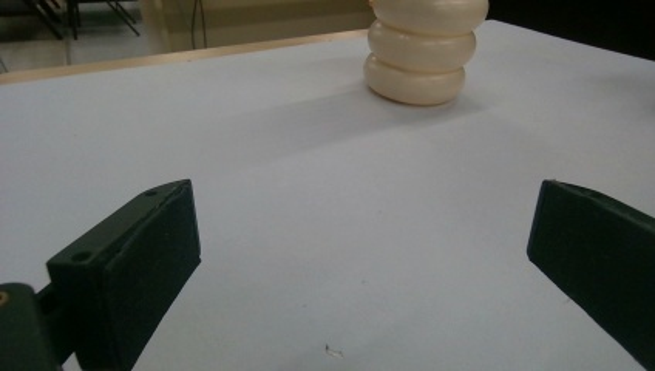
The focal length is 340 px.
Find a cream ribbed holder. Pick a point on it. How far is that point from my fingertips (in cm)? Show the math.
Where the fingertips would meet: at (357, 191), depth ≈ 11.2 cm
Cream ribbed holder: at (422, 36), depth ≈ 29.0 cm
Ahead = object depth - fingertip depth = 29.0 - 11.2 = 17.8 cm
Right of the fingertips ≈ 7.3 cm
Down from the fingertips ≈ -13.1 cm
Distance = √(ahead² + right² + down²) = √(17.8² + 7.3² + (-13.1)²) = 23.3 cm
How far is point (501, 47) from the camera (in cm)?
51.1
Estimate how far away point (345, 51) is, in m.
0.453
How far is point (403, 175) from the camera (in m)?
0.241
